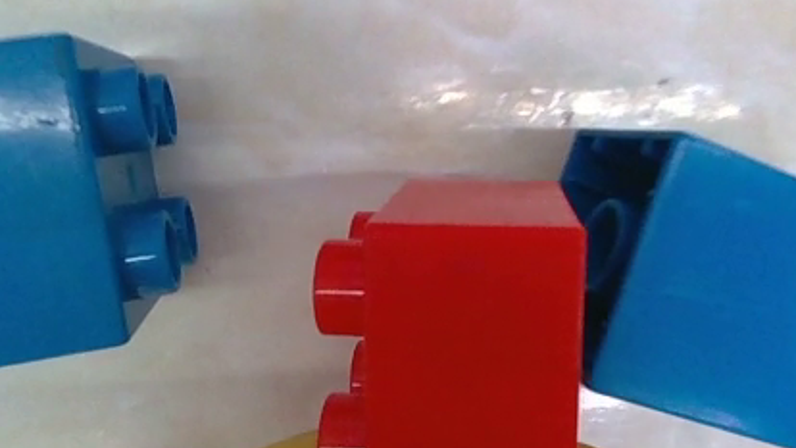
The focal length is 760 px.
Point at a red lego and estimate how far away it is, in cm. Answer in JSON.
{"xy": [447, 447], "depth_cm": 6.1}
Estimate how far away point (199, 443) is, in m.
0.11
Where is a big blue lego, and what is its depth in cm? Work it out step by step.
Location: (750, 293)
Edges: (687, 416), (763, 166)
Size in pixels = √((763 − 687)² + (416 − 166)²) = 261 px
Actual size ≈ 2.9 cm
Depth = focal length × actual size ÷ size in pixels = 760 × 2.9 ÷ 261 = 8.4 cm
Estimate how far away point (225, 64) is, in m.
0.10
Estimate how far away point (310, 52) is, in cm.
10.7
